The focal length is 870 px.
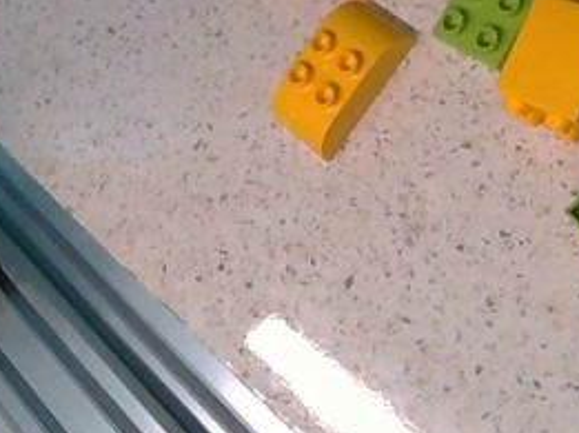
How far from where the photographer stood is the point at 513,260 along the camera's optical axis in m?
0.325

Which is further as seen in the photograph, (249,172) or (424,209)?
(249,172)

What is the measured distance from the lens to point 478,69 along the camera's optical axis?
339 millimetres

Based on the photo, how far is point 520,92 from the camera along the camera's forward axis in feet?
0.978

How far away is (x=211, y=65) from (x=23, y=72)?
0.127 meters

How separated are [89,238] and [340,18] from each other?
17.1 cm

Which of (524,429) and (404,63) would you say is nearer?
(524,429)

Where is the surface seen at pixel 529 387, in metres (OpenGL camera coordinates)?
(0.085, -0.060, -0.318)

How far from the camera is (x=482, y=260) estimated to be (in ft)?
1.085

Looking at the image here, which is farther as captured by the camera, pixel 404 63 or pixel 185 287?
pixel 185 287

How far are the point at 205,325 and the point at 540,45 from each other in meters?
0.188

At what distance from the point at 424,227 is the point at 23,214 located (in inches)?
8.80

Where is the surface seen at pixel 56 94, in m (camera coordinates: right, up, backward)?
(-0.123, 0.065, -0.454)

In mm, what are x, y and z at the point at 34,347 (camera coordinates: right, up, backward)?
(-127, -64, -441)

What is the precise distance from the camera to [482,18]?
331 millimetres

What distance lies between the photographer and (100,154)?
17.08 inches

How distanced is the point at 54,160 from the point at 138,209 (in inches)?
2.54

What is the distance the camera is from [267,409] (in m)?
0.371

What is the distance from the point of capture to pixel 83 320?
0.429 meters

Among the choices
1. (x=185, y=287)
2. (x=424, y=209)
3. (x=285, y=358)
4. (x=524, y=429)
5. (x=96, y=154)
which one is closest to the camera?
(x=524, y=429)

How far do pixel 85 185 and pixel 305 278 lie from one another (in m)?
0.135

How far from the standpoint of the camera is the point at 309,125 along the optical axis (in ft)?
1.164

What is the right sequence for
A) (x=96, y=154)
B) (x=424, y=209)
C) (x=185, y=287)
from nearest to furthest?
(x=424, y=209)
(x=185, y=287)
(x=96, y=154)
